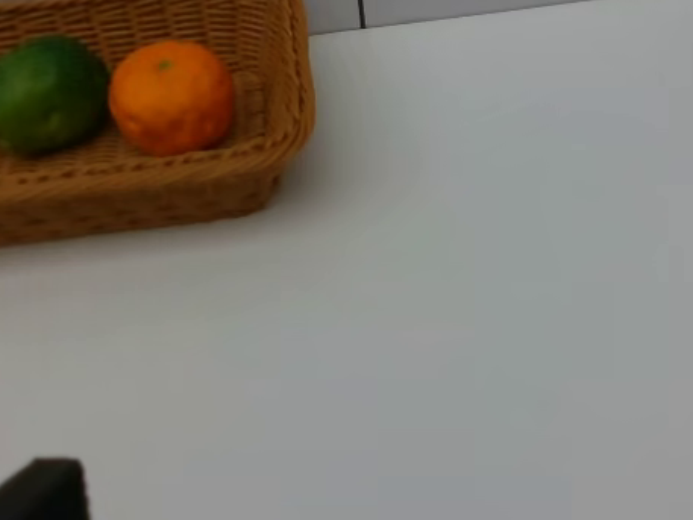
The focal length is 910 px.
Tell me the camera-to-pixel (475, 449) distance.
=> Approx. 0.426 meters
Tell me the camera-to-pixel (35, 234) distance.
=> Approx. 0.550 meters
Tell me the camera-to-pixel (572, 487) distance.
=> Approx. 0.406 meters
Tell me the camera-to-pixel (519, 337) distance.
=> Approx. 0.469 meters
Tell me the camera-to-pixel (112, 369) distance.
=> Approx. 0.485 meters
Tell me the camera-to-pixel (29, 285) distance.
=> Approx. 0.537 meters
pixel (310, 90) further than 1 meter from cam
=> No
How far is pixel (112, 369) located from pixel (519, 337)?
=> Approx. 0.213 meters
